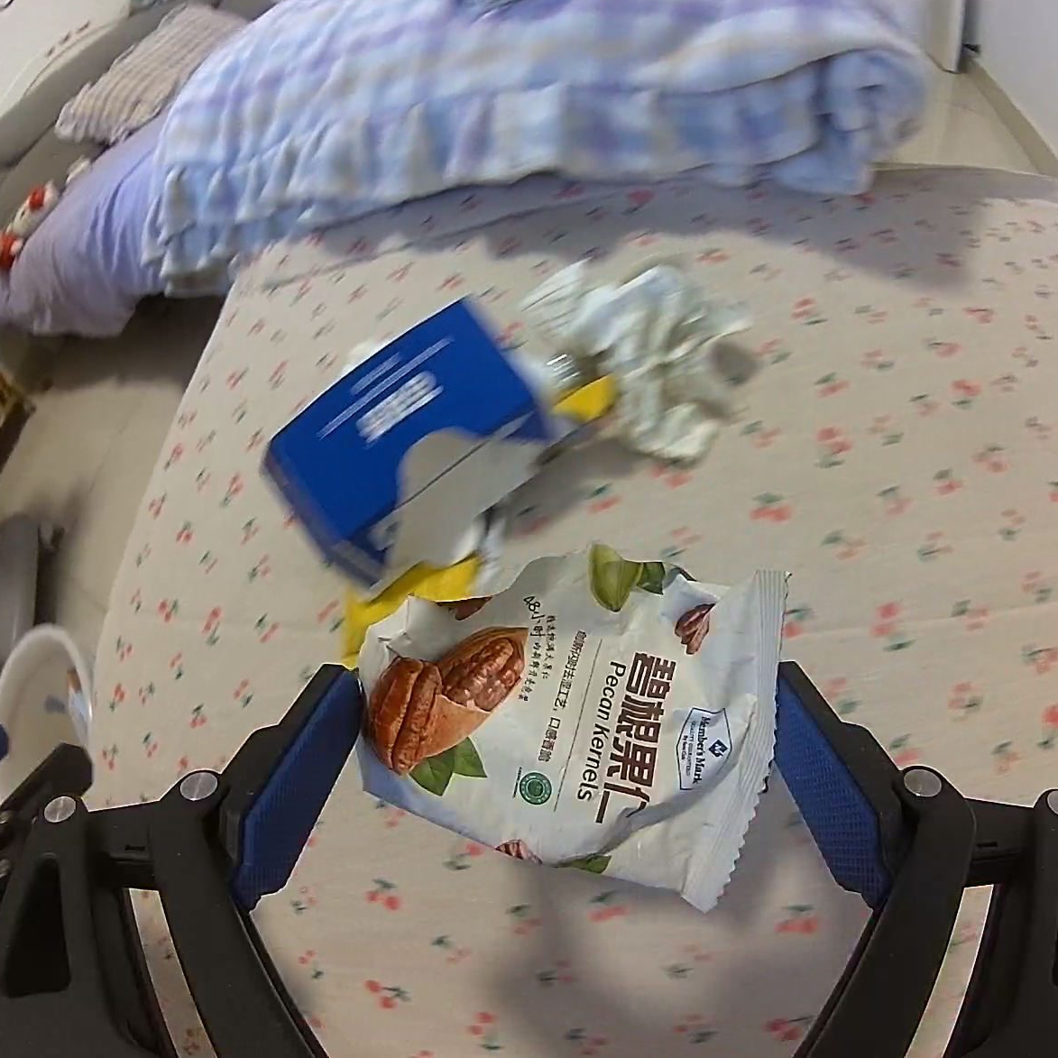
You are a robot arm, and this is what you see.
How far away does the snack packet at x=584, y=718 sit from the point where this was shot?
10.2 cm
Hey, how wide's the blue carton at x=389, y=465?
9.5 cm
